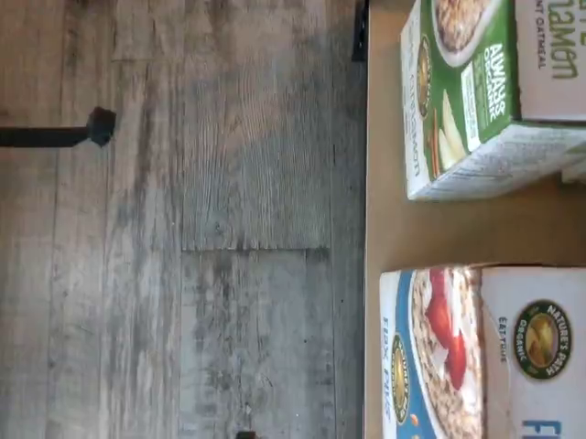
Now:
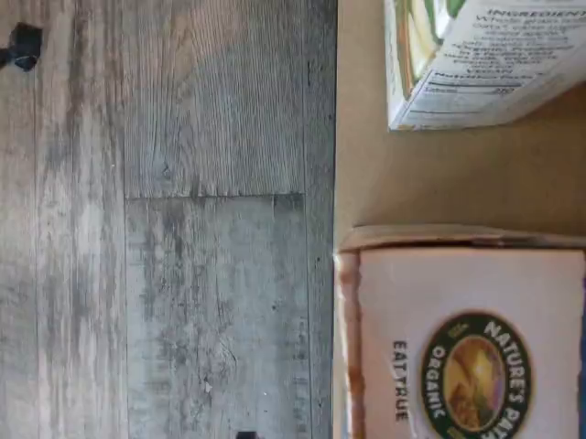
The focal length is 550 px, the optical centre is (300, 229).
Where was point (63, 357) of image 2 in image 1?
[123, 385]
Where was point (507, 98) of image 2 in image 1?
[501, 183]
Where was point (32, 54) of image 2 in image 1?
[107, 133]
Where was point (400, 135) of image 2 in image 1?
[415, 204]
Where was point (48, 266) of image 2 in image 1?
[112, 307]
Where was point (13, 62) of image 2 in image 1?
[89, 139]
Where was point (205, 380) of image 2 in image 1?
[246, 403]
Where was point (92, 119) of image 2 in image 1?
[157, 186]
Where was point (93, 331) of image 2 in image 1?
[150, 362]
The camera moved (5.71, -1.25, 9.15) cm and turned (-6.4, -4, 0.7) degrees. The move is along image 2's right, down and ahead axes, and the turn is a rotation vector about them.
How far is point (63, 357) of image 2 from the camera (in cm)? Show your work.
Match in image 1: (123, 385)
Lens distortion: small
Corrected for the turn = (123, 385) rotated by (6.4, 4, -0.7) degrees = (170, 320)
Parallax in x = 170 - 63 = 107 px
Pixels from centre = 170 - 300 = -130 px
Depth = (focal length * move right - pixels from centre * move ahead) / parallax = (550 * 5.71 - (-130) * 9.15) / 107 = (3140.5 - (-1189.5)) / 107 = 4330 / 107 = 40.5 cm
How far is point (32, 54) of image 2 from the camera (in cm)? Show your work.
Match in image 1: (107, 133)
Lens distortion: small
Corrected for the turn = (107, 133) rotated by (6.4, 4, -0.7) degrees = (143, 73)
Parallax in x = 143 - 32 = 111 px
Pixels from centre = 143 - 300 = -157 px
Depth = (focal length * move right - pixels from centre * move ahead) / parallax = (550 * 5.71 - (-157) * 9.15) / 111 = (3140.5 - (-1436.55)) / 111 = 4577.05 / 111 = 41.2 cm
